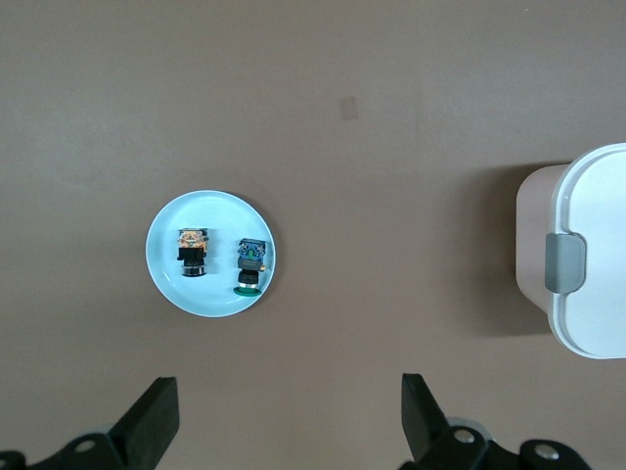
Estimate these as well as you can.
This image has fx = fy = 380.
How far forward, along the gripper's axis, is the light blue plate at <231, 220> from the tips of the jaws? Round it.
0.39 meters.
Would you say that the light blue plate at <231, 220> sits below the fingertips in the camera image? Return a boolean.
False.
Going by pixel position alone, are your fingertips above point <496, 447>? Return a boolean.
True.
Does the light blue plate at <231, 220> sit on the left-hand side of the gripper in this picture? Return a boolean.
True
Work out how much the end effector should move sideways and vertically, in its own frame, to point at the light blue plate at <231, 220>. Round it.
Left: 0.11 meters / up: 0.05 meters.
